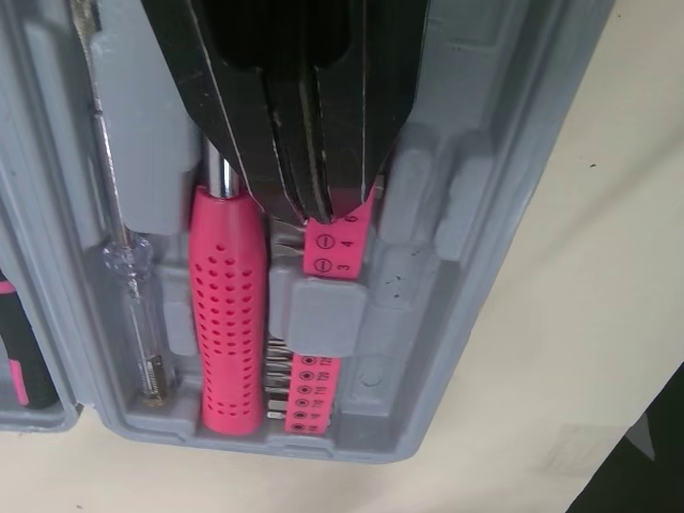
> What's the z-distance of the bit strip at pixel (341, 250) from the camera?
roughly 110 mm
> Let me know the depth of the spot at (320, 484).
roughly 207 mm
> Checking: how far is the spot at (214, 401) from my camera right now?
roughly 145 mm
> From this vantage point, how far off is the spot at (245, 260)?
roughly 111 mm
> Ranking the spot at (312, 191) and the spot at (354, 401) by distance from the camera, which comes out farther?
the spot at (354, 401)
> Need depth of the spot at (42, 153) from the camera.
roughly 95 mm
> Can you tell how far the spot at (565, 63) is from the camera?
roughly 81 mm
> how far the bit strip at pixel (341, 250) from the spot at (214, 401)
roughly 76 mm
